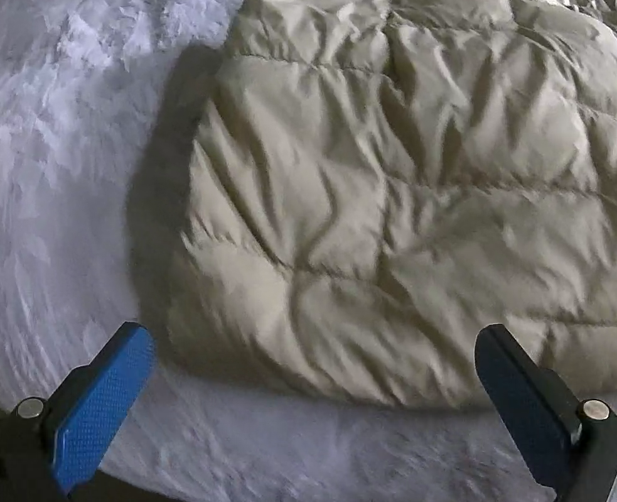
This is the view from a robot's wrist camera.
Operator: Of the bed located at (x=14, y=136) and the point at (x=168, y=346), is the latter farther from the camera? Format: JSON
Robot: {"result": false}
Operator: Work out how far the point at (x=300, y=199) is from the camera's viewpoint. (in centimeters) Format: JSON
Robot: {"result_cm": 18.6}
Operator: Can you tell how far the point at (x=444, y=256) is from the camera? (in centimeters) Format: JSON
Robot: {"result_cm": 17.0}
